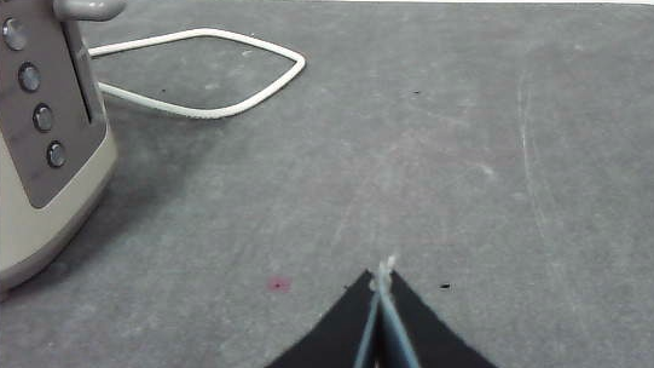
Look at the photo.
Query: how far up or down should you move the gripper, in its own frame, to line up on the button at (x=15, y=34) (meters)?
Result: up by 0.043 m
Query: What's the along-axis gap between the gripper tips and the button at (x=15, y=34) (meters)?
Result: 0.131 m
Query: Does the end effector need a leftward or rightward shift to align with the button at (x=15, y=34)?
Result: left
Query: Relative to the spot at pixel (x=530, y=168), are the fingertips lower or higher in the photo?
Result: lower
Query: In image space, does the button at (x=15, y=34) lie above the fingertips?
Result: yes
